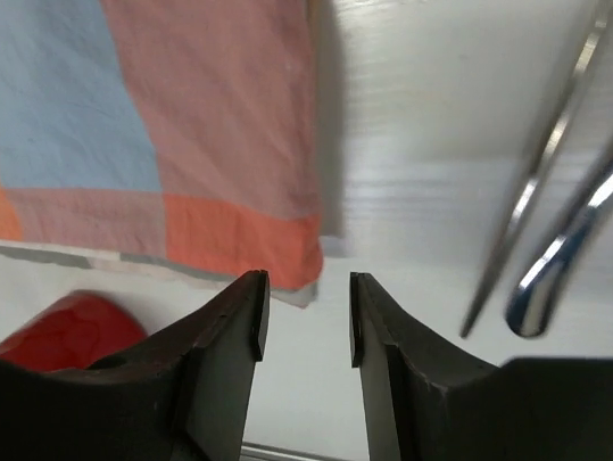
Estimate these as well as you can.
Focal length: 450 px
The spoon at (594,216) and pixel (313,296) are 13 cm apart.
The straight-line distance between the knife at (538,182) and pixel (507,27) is 6 cm.
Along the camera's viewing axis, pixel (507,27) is 14 cm out.
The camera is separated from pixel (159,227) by 23 cm.
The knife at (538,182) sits 16 cm from the camera.
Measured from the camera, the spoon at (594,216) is 16 cm away.
